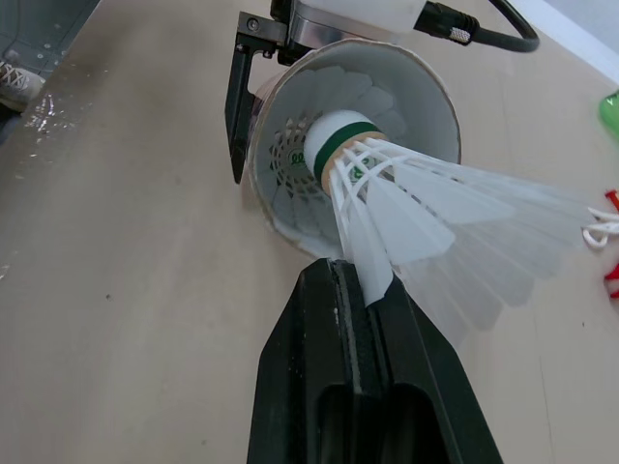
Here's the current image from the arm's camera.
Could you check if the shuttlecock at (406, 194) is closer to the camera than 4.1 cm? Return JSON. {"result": false}
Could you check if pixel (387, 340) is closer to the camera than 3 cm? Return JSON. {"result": false}
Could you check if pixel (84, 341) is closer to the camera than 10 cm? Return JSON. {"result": false}
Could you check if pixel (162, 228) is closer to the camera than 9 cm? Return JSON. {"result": false}
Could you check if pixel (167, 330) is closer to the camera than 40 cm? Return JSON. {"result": true}
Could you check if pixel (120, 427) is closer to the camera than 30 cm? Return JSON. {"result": true}
